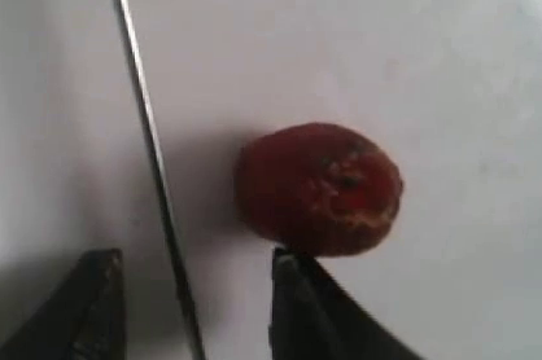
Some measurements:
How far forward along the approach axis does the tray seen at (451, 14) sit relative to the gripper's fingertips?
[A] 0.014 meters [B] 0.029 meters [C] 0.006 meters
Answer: [B] 0.029 meters
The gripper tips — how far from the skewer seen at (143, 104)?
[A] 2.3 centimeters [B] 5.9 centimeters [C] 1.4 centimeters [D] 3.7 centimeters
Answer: [D] 3.7 centimeters
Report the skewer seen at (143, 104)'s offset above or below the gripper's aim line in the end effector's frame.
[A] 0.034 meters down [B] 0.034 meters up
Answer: [B] 0.034 meters up
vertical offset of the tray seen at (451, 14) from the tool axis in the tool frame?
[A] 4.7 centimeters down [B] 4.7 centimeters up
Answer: [B] 4.7 centimeters up
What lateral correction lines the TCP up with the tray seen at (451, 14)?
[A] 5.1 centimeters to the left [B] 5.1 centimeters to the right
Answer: [B] 5.1 centimeters to the right
